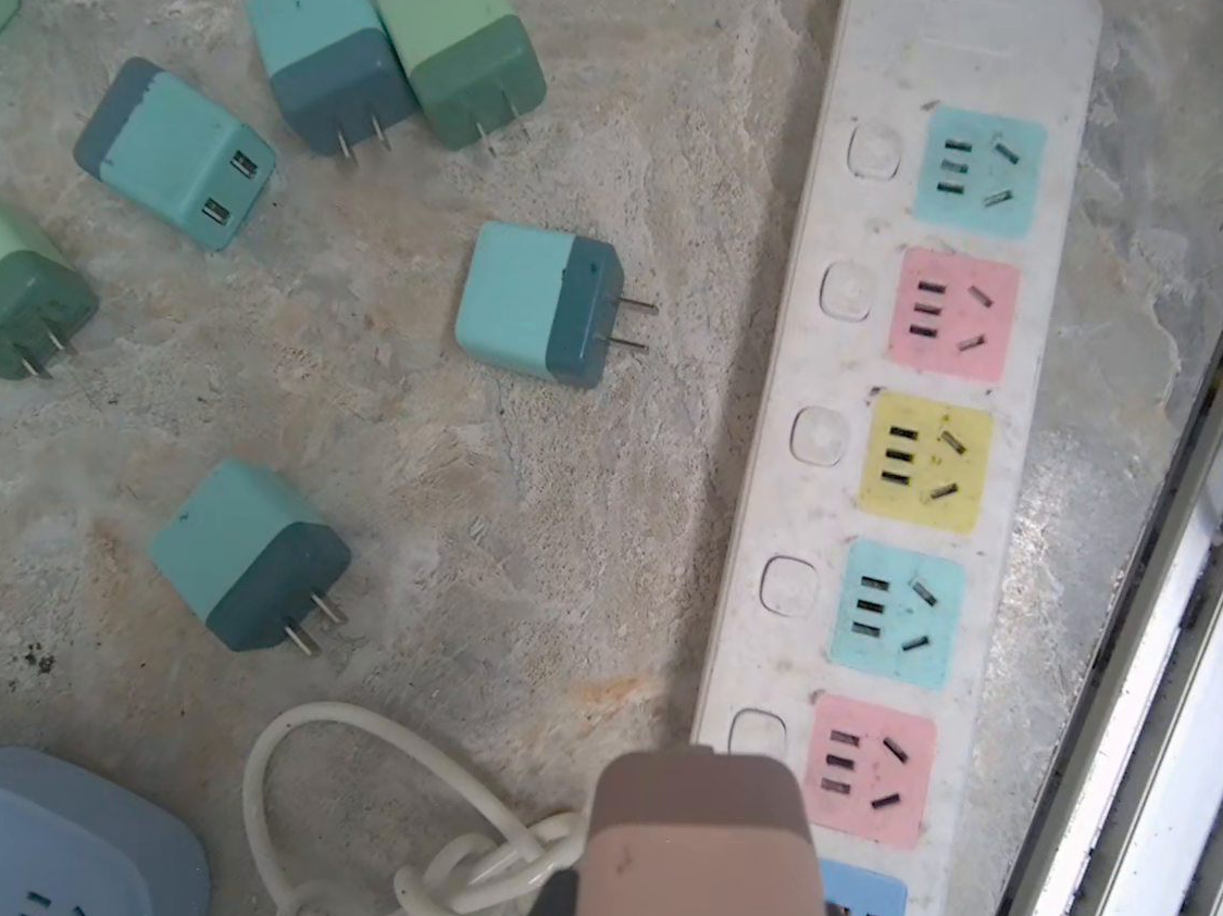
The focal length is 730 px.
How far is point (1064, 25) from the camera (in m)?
0.223
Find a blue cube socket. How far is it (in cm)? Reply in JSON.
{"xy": [336, 78], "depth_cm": 24.0}
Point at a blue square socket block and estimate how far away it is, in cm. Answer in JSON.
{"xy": [170, 150], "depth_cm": 24.2}
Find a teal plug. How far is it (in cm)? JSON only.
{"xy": [249, 553], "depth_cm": 22.6}
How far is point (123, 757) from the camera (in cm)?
25.0
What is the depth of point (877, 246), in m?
0.219
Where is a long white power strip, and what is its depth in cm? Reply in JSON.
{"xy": [851, 639], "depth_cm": 20.9}
